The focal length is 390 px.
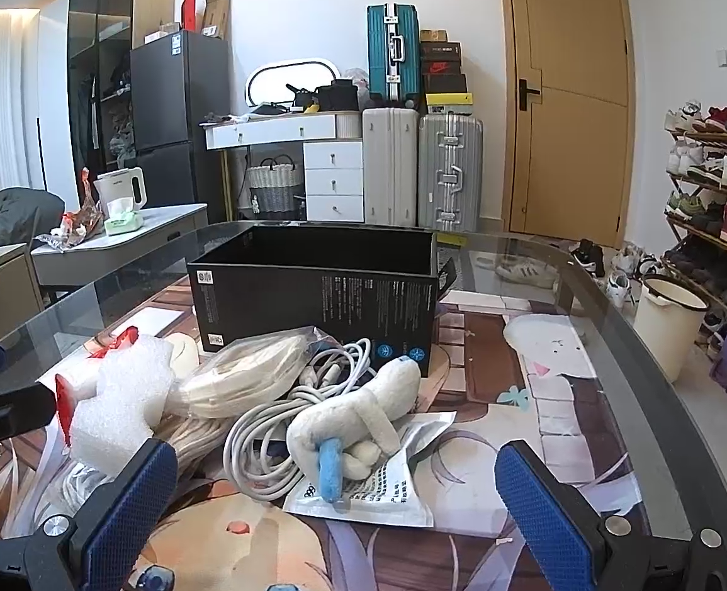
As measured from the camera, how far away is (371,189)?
2.112 m

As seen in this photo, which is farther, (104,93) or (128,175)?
(104,93)

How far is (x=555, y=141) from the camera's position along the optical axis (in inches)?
86.20

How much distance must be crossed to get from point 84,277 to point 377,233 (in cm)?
120.8

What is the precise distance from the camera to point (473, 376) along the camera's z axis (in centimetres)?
26.3

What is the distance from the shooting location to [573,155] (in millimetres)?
2192

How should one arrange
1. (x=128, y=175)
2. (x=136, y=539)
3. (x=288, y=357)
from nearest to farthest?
(x=136, y=539), (x=288, y=357), (x=128, y=175)

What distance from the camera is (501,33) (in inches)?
77.21

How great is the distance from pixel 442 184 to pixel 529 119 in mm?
883

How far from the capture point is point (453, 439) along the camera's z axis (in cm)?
20.7

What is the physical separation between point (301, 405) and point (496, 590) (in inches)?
5.19

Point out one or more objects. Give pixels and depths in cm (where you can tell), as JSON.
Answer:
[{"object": "shoe rack", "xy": [722, 184]}, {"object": "flat printed packet", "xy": [382, 499], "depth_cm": 15.0}, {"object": "black box", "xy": [319, 291], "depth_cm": 24.7}, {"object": "white bucket", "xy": [668, 323], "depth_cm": 81.9}, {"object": "coiled white cable", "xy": [256, 442]}, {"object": "glass table", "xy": [634, 379]}]

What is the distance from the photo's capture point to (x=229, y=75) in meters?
2.352

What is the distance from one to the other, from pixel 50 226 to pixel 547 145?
294.0 cm

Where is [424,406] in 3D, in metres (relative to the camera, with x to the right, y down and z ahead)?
(0.039, 0.069, 0.234)

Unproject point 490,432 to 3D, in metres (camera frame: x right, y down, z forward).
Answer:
(0.076, 0.080, 0.211)

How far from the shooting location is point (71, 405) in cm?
15.1

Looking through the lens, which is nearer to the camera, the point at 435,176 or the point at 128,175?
the point at 128,175
